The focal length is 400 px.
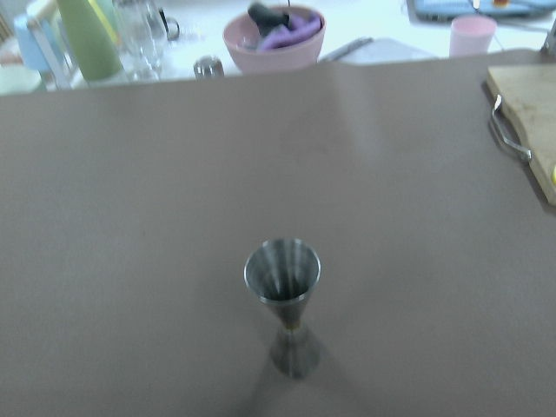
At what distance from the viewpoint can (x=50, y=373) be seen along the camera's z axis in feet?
1.119

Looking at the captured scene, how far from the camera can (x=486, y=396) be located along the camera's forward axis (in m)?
0.293

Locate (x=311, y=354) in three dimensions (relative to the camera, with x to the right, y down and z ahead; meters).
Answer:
(0.027, 0.117, 0.328)

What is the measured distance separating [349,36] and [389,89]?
15.87 inches

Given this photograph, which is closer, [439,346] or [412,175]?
[439,346]

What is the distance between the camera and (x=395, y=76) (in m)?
0.593

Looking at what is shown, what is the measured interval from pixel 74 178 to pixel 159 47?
353 millimetres

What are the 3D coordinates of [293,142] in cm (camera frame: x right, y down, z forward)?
(1.9, -8.8, 51.8)

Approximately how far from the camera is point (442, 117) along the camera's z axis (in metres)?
0.517

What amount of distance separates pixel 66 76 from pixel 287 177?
22.68 inches

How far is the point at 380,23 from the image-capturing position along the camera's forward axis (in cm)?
93.7

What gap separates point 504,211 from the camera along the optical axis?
1.330ft

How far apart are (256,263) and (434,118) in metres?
0.366

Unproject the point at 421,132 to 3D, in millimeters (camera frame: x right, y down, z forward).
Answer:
(178, -97, 502)

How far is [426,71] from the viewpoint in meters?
0.592

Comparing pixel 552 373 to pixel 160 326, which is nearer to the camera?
pixel 552 373

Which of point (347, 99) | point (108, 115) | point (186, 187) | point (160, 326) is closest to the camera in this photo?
point (160, 326)

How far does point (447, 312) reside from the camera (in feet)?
1.118

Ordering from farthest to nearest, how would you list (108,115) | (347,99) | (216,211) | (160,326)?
(108,115) > (347,99) > (216,211) > (160,326)

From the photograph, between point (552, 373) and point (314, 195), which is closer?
point (552, 373)

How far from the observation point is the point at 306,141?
1.690 ft

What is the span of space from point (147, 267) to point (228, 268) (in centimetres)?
8.5

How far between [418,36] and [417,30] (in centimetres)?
2.7
